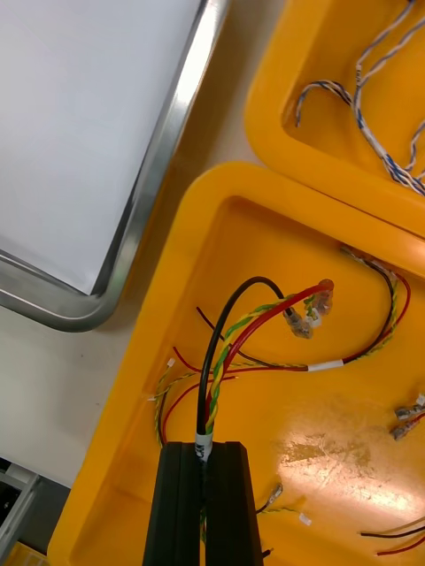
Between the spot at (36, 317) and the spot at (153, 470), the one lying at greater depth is the spot at (153, 470).
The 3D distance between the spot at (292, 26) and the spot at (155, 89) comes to 96mm.
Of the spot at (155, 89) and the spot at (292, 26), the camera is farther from the spot at (155, 89).
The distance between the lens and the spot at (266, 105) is 144mm.
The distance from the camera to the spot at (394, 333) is 232mm.
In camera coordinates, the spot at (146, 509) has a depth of 299mm.
